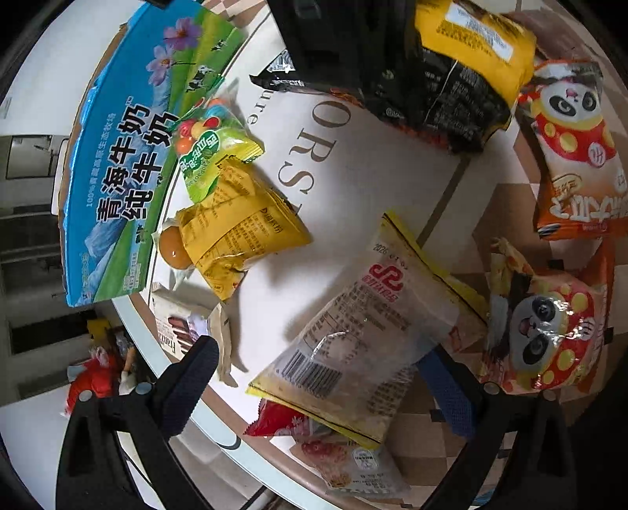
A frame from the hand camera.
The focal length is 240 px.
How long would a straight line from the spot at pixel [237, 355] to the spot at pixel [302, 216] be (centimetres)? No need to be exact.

15 cm

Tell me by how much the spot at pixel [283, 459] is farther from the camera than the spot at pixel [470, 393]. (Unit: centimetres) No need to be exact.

15 cm

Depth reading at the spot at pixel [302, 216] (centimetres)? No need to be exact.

17 cm

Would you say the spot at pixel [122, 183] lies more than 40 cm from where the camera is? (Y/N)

N

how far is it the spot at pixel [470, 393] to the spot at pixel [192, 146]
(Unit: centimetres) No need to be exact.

27 cm

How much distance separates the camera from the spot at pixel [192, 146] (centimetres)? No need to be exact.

19 cm

